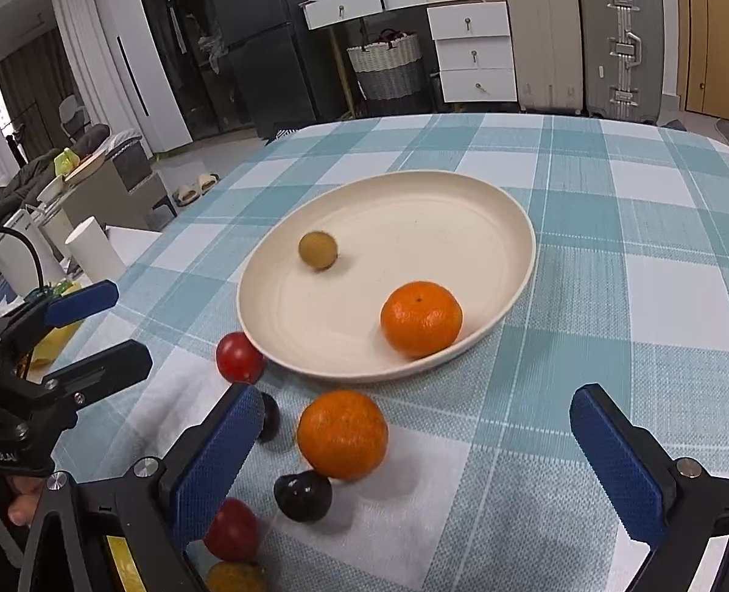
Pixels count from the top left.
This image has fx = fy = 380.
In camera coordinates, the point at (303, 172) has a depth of 44.7 centimetres.
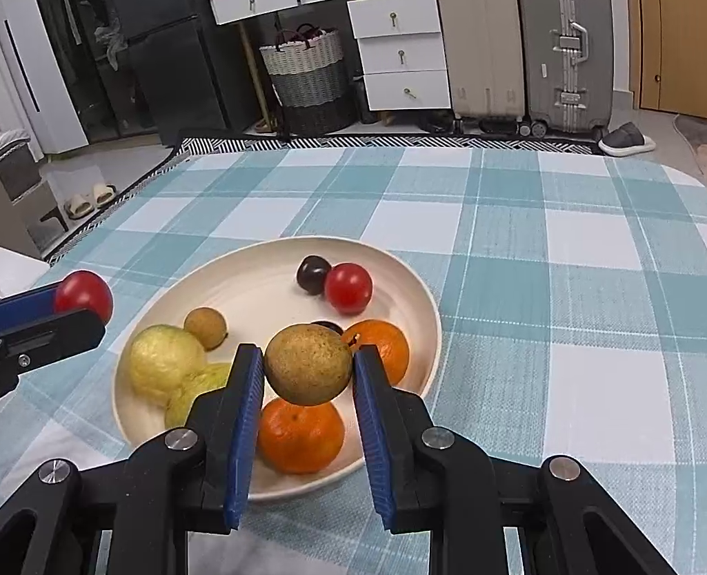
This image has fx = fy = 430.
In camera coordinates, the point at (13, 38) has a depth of 208.5 centimetres.
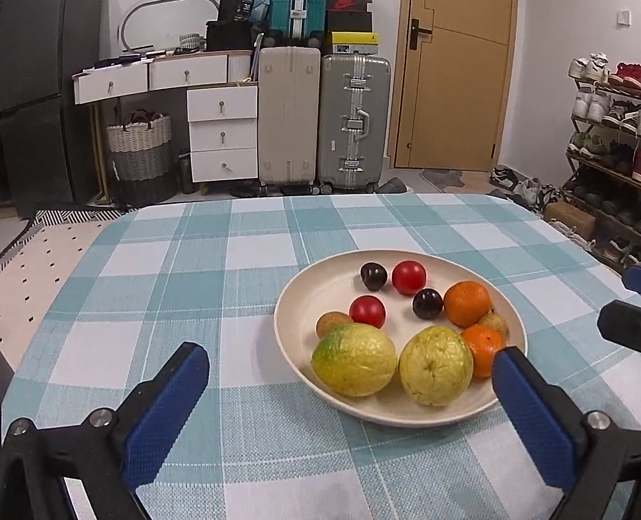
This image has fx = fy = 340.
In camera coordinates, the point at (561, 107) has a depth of 196.1 centimetres.
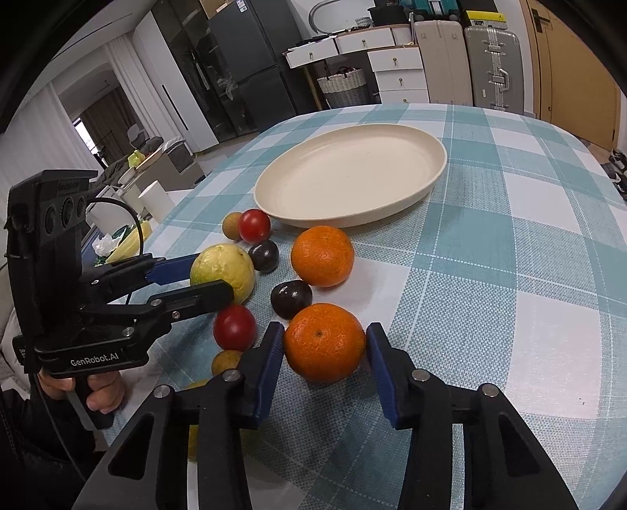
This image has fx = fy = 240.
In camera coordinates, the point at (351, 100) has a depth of 175.1 centimetres.
